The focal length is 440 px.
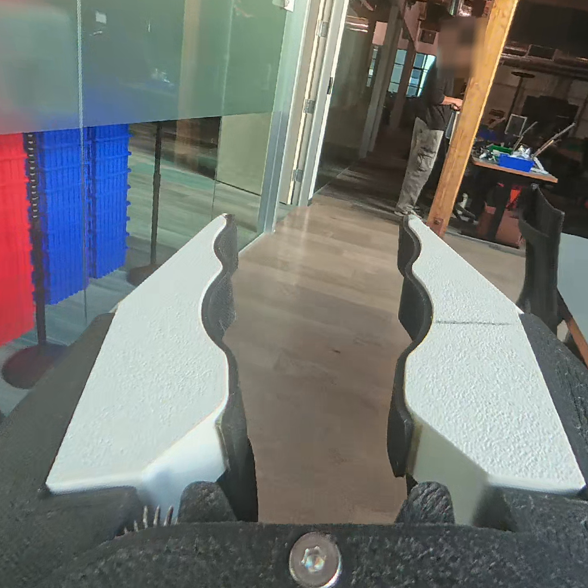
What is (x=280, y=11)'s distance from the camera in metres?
2.42

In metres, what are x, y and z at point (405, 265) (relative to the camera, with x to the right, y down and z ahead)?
(0.031, -0.009, 0.117)

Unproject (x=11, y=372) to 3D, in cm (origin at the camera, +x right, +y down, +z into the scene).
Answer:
(-102.0, 26.6, 169.4)

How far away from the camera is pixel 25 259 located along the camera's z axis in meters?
1.77

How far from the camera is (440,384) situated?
7.7cm

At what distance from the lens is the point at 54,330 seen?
1.91 metres

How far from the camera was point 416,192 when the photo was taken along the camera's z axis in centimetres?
435.2

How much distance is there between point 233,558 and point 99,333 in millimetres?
54

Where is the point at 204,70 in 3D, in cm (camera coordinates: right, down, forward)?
(-38.6, -98.7, 185.2)

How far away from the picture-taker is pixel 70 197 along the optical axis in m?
1.99

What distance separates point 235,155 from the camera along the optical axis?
13.518 feet

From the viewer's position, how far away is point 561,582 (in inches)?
1.97

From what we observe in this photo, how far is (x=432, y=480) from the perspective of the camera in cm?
7.2
